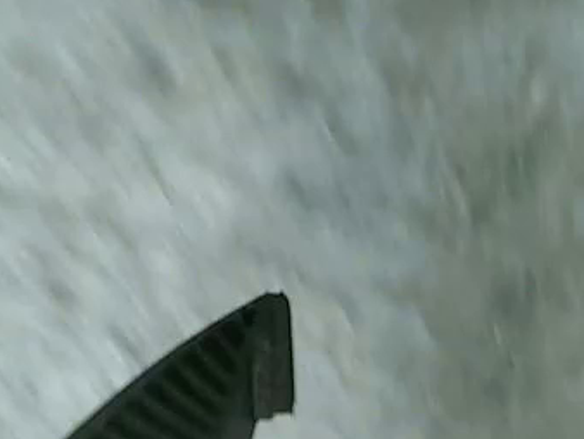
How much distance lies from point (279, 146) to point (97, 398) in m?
0.09

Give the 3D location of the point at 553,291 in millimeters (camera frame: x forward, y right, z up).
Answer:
(196, 67, -18)

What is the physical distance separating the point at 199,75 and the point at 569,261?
101 millimetres

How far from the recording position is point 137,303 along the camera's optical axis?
0.655ft

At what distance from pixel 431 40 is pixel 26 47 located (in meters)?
0.09

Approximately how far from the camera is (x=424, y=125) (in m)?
0.17

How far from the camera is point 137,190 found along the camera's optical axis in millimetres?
184

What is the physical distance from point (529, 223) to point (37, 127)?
11.6cm

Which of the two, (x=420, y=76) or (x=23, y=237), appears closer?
(x=420, y=76)

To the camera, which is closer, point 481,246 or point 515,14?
point 515,14

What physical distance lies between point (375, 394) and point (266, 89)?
0.302 feet

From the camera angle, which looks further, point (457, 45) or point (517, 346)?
point (517, 346)

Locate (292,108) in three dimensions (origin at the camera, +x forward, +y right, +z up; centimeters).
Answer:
(17.3, 0.0, 2.5)

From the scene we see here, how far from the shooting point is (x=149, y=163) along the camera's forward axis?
0.18m

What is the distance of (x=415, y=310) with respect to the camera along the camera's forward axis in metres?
0.20

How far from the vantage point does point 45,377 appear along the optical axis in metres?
0.21

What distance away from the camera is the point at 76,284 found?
19.7 cm

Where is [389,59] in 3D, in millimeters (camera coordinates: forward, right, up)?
(167, 21, 35)

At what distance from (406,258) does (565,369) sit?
0.188 ft

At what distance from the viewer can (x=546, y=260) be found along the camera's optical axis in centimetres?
19.1

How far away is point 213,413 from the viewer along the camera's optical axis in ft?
0.34
